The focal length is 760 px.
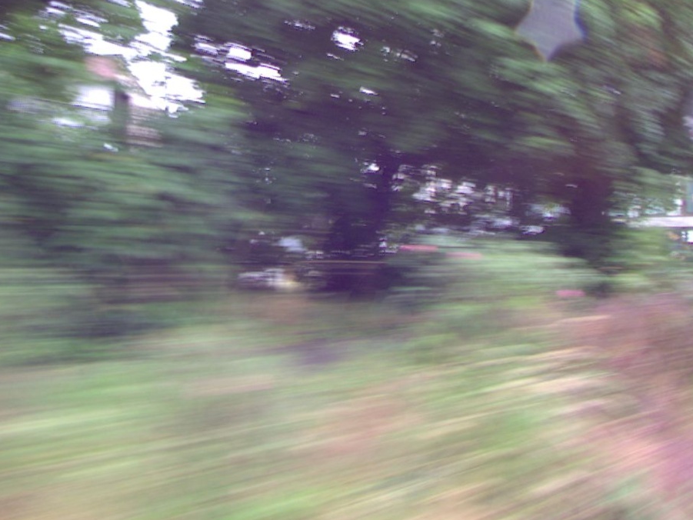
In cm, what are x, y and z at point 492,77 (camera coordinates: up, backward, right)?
(175, -786, 143)

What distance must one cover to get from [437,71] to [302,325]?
3031 millimetres

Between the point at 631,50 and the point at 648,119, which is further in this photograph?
the point at 631,50

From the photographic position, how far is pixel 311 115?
960 centimetres

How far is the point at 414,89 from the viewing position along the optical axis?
8.36 meters

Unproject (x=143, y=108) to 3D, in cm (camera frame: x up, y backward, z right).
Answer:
(137, -699, -192)

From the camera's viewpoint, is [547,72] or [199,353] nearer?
[199,353]

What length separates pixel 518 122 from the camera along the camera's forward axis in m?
8.23

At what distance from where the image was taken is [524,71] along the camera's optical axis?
7.59 metres

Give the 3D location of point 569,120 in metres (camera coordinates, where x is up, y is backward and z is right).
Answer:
(1.33, -7.89, 2.16)

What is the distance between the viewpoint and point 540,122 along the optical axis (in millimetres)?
7789

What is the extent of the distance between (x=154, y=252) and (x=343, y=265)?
5.78 m

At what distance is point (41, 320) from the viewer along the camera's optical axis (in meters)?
6.44

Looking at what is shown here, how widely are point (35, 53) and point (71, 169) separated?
0.99m

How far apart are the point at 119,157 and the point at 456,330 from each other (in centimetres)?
295

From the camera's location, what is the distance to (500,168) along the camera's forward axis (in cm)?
1359

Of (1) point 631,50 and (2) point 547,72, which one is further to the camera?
(1) point 631,50

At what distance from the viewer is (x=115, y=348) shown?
6626mm

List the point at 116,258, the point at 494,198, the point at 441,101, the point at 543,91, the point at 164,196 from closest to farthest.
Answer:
1. the point at 116,258
2. the point at 164,196
3. the point at 543,91
4. the point at 441,101
5. the point at 494,198

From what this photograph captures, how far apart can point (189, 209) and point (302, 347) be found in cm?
167

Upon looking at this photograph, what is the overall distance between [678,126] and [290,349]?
5389 mm

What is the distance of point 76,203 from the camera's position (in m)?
6.46

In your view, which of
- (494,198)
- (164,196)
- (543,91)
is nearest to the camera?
(164,196)
